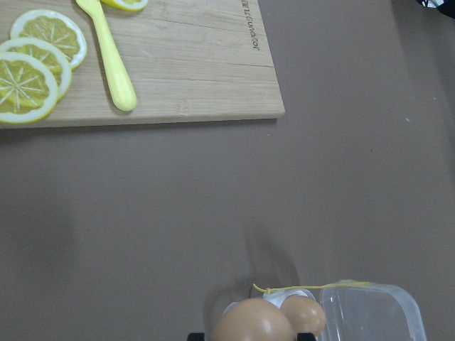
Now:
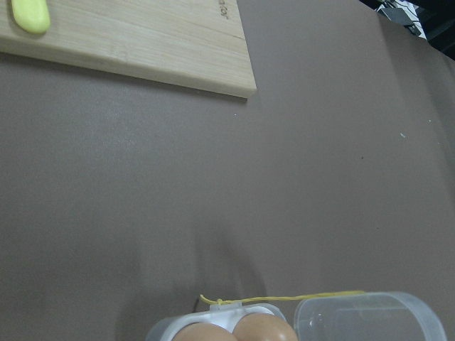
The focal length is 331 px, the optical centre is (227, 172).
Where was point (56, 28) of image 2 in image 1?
[139, 100]
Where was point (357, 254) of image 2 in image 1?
[364, 235]
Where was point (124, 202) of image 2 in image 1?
[198, 224]
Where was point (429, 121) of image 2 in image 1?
[434, 99]
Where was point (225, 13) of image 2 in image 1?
[256, 45]
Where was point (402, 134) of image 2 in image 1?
[407, 119]
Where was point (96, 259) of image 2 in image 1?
[187, 267]
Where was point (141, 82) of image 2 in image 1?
[198, 125]
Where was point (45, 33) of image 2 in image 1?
[134, 108]
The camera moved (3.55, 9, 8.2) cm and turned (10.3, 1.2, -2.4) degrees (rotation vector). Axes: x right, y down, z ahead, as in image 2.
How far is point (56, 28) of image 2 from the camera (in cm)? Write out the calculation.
In image 1: (139, 100)
Lens distortion: small
Without the rotation = (139, 100) rotated by (-10.3, -1.2, 2.4) degrees = (135, 157)
Disparity in y = 157 - 28 = 129 px
Pixels from centre = 157 - 172 = -15 px
Depth = (focal length × move down - pixels from centre × move ahead) / disparity = (331 × 9 - (-15) × 8.2) / 129 = (2979 - (-123)) / 129 = 3102 / 129 = 24.0 cm
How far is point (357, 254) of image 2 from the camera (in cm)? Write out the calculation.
In image 1: (364, 235)
Lens distortion: small
Without the rotation = (364, 235) rotated by (-10.3, -1.2, 2.4) degrees = (359, 305)
Disparity in y = 305 - 254 = 51 px
Pixels from centre = 305 - 172 = 133 px
Depth = (focal length × move down - pixels from centre × move ahead) / disparity = (331 × 9 - 133 × 8.2) / 51 = (2979 - 1090.6) / 51 = 1888.4 / 51 = 37.0 cm
